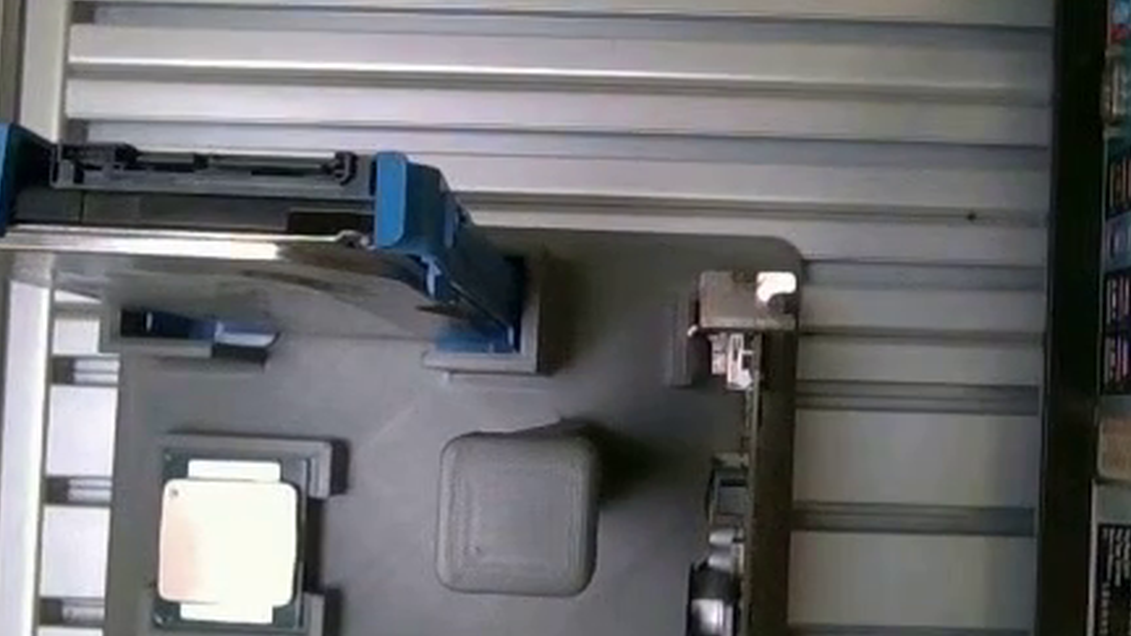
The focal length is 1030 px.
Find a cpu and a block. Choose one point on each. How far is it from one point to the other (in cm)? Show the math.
Cpu: at (234, 537), depth ~ 31.5 cm
Block: at (517, 511), depth ~ 18.9 cm
Gap across the image ~ 10.6 cm
Depth gap = 31.5 - 18.9 = 12.6 cm
Distance = sqrt(gap across the image**2 + depth gap**2) = sqrt(10.6**2 + 12.6**2) = 16.5 cm
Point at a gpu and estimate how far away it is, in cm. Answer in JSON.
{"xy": [721, 537], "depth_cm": 26.1}
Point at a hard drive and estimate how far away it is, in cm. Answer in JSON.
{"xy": [205, 236], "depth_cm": 18.3}
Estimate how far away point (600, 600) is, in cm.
33.0
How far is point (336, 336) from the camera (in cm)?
33.3
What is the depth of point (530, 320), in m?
0.294
